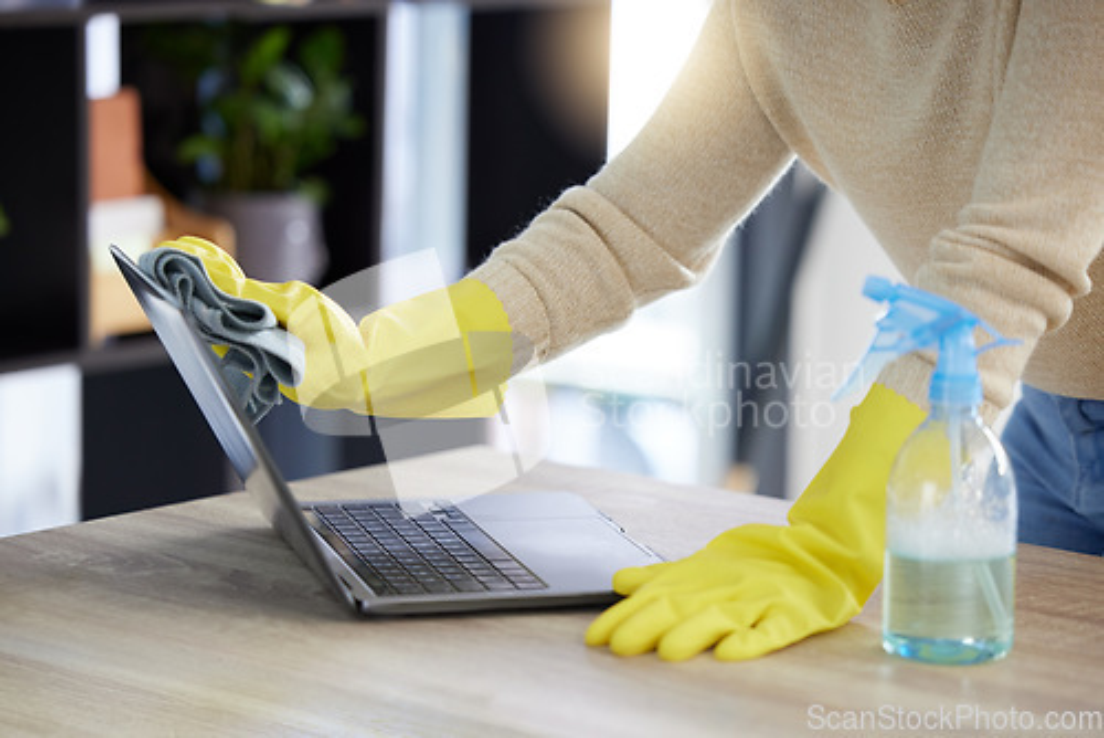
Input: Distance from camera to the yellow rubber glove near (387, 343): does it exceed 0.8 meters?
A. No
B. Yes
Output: B
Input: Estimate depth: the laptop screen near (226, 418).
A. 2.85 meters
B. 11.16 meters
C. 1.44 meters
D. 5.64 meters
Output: C
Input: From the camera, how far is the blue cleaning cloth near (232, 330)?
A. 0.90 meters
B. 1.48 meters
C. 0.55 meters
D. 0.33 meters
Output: B
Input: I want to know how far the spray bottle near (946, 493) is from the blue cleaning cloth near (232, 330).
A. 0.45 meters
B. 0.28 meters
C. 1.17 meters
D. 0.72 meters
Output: A
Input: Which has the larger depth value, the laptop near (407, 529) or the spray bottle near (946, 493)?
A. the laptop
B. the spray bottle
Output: A
